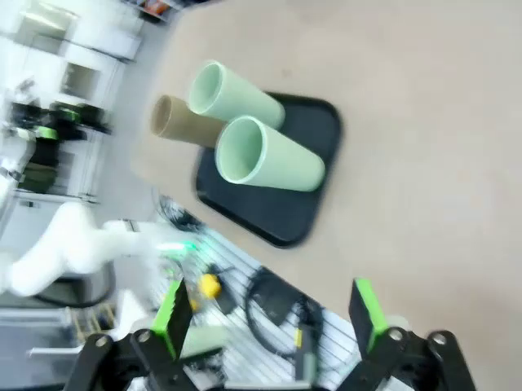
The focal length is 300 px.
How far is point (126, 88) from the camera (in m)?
3.422
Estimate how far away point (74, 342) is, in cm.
254.8
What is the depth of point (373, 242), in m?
0.403
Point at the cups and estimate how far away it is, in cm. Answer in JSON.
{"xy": [269, 159], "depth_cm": 35.1}
